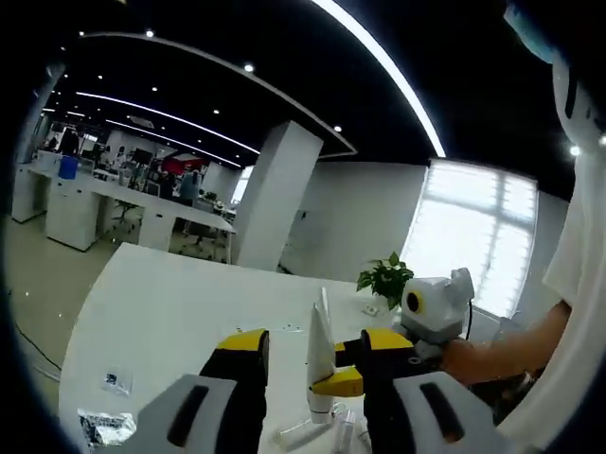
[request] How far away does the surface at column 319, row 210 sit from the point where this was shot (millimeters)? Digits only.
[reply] 3818
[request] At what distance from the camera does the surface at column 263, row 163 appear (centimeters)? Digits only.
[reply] 284.2
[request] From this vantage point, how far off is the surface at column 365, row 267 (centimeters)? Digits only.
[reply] 284.1
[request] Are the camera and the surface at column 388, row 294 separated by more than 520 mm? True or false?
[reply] true
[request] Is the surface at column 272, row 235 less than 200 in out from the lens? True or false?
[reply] true
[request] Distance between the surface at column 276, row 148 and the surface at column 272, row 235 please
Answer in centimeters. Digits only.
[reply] 129.9
